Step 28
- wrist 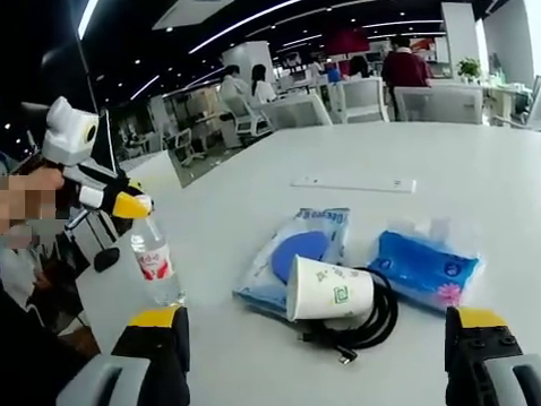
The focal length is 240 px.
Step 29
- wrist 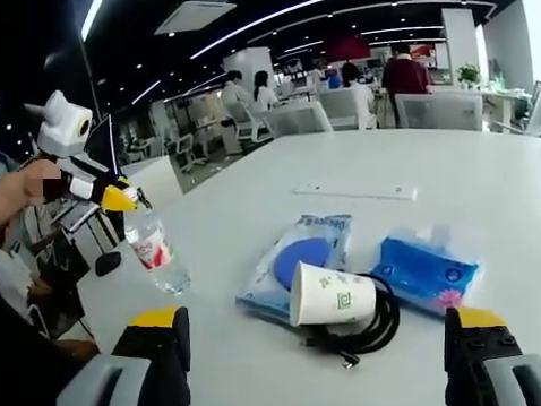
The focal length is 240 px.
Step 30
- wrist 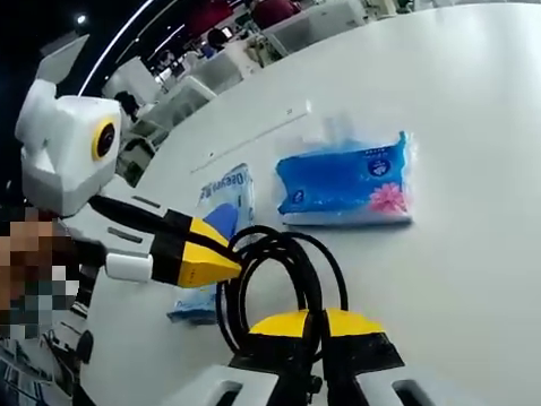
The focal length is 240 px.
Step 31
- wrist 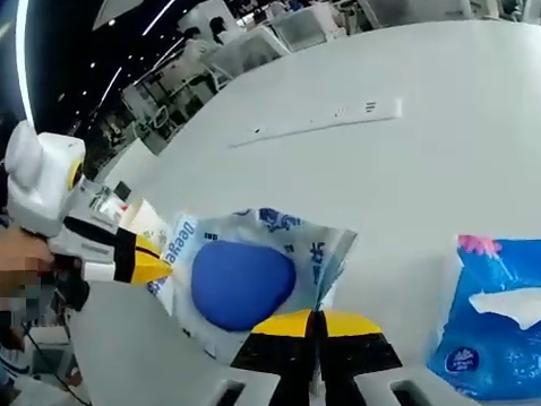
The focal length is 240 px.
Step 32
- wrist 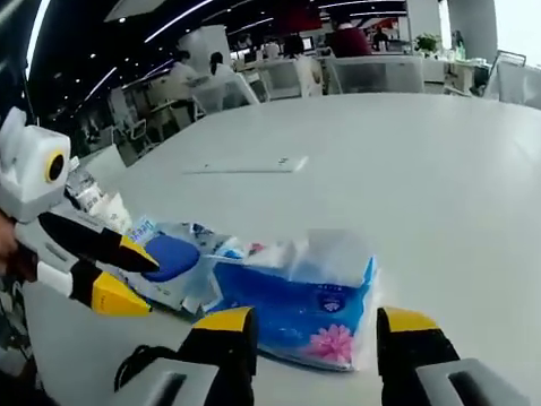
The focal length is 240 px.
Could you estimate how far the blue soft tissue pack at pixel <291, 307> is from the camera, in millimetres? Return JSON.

{"value_mm": 183}

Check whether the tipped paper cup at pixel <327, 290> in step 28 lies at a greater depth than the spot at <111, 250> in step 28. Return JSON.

{"value": false}

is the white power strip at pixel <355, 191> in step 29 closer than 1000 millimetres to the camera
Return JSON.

{"value": true}

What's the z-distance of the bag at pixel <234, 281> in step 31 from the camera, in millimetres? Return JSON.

{"value_mm": 201}

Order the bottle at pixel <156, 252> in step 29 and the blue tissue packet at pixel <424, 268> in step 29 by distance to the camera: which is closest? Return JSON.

{"value": "blue tissue packet"}

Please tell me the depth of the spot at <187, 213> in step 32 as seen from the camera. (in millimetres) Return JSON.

{"value_mm": 419}

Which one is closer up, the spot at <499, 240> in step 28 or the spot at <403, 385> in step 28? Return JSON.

{"value": "spot at <403, 385> in step 28"}

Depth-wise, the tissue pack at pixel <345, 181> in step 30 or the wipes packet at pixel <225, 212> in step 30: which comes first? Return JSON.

{"value": "tissue pack"}

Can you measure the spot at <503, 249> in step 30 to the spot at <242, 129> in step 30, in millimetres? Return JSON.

{"value_mm": 543}

